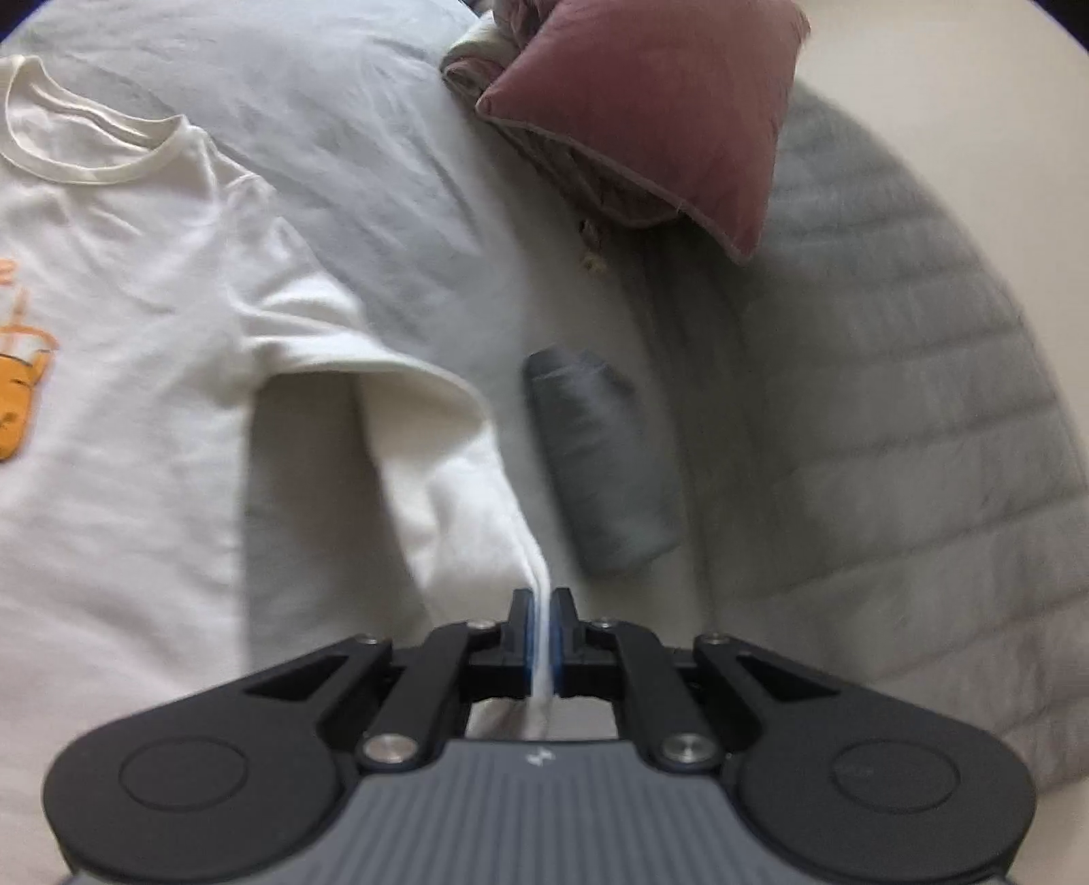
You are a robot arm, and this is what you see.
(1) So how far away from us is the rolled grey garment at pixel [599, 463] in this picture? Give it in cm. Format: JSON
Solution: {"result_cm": 40.0}
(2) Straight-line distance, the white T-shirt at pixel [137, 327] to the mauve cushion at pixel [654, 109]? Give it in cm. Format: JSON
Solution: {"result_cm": 57.1}
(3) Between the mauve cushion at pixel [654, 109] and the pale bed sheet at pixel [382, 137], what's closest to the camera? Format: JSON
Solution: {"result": "pale bed sheet"}
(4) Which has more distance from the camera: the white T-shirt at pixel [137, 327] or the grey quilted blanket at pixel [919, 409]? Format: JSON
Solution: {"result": "grey quilted blanket"}
